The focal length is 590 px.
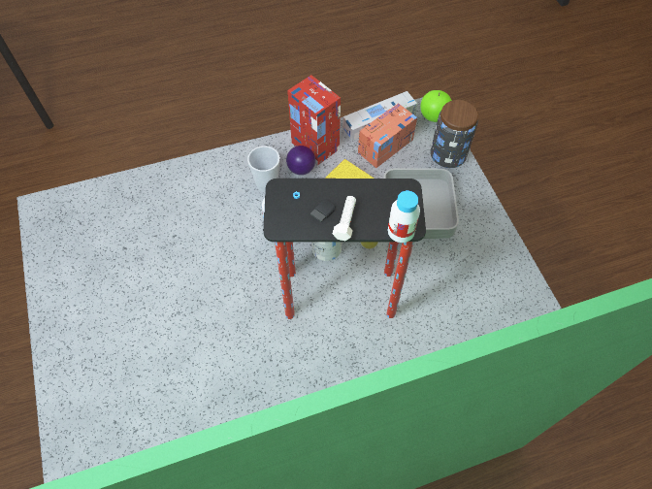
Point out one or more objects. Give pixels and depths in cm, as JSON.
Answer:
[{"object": "plug", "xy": [323, 211], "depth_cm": 92.7}, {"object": "ball", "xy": [301, 160], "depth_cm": 131.3}, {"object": "bottle", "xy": [404, 217], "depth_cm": 85.4}]

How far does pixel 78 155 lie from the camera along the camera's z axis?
2.15m

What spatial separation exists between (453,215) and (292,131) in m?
0.42

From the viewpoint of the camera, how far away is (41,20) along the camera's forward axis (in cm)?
251.2

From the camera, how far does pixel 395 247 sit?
3.708 ft

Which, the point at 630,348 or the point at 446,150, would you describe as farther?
the point at 446,150

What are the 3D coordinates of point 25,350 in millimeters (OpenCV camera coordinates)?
(-890, 315, 1787)

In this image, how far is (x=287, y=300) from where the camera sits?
1109 millimetres

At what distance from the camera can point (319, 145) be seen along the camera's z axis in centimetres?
132.3

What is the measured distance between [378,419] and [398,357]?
0.47 metres

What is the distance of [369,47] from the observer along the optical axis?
2.44 meters

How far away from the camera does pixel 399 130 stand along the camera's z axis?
4.367 ft

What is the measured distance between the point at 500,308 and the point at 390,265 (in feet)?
0.80

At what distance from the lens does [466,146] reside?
1.31 metres

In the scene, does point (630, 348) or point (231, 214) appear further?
point (231, 214)

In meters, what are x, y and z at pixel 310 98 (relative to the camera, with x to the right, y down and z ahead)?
(-0.031, -0.309, 1.252)

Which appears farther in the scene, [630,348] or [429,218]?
[429,218]

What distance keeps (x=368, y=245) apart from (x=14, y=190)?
1444mm
